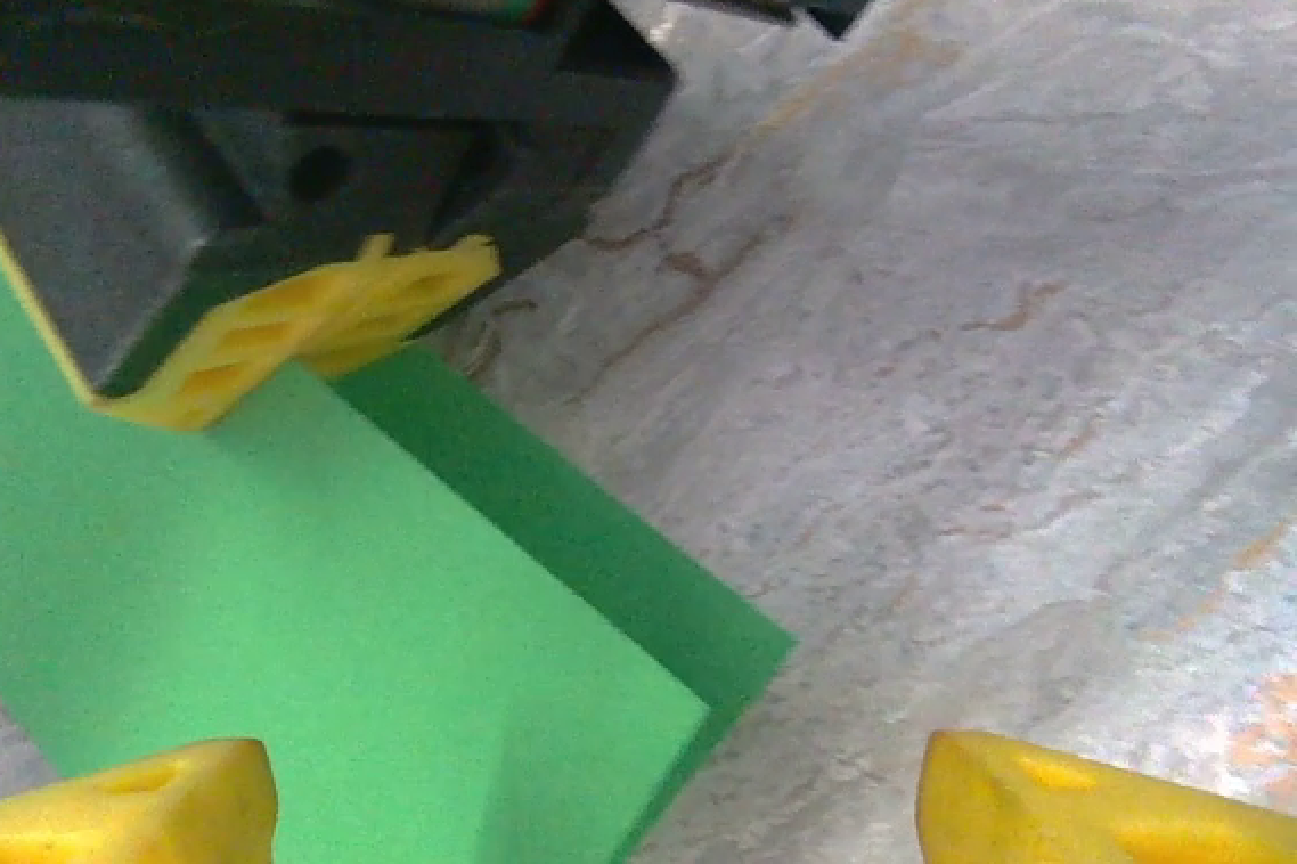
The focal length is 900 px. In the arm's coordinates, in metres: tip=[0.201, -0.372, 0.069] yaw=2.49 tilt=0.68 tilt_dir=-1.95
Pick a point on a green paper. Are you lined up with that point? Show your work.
Green paper: pixel (662, 598)
Going straight down, the gripper lands at: (660, 734)
Gap right in the image: about 0.001 m
Gap up in the image: about 0.022 m
Image right, in the arm's axes = (cos(yaw), sin(yaw)) = (cos(2.49), sin(2.49)) = (-0.795, 0.606)
Image up, in the arm's axes = (-sin(yaw), cos(yaw)) = (-0.606, -0.795)
Move = gap right * image right + gap up * image up = 0.001 * (-0.795, 0.606) + 0.022 * (-0.606, -0.795) = (-0.014, -0.017) m
New position = tip + move = (0.201, -0.372) + (-0.014, -0.017) = (0.187, -0.389) m
Distance to move = sqrt((-0.014)^2 + (-0.017)^2) = 0.022 m
Lined up (within 0.02 m)? 0.022 >= 0.02, so no
